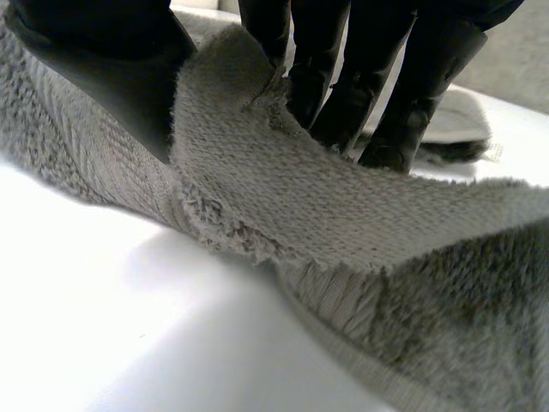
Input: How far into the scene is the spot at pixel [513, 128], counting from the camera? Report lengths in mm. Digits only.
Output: 408
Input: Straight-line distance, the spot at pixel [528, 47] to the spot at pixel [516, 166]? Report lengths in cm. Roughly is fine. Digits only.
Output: 27
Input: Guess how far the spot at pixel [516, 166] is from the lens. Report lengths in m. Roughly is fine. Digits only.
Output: 0.33
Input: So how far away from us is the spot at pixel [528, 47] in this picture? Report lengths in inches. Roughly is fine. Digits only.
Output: 19
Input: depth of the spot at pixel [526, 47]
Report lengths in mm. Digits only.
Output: 481
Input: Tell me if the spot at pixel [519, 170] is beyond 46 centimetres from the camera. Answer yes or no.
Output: No.
